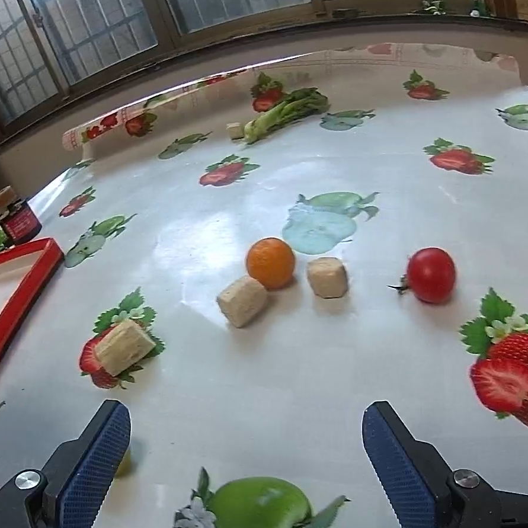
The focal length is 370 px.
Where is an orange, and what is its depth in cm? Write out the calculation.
Location: (269, 262)
Endpoints: (252, 247), (292, 278)
Span in the image = sqrt((292 - 252)^2 + (278 - 247)^2) = 51 px
True span: about 3.4 cm
Distance from the camera = focal length * true span / span in the image = 370 * 3.4 / 51 = 24.7 cm
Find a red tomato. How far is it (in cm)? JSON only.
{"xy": [430, 272], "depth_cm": 19.1}
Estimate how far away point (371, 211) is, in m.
0.285
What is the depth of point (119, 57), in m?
1.393
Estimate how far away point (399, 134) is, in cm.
37.9
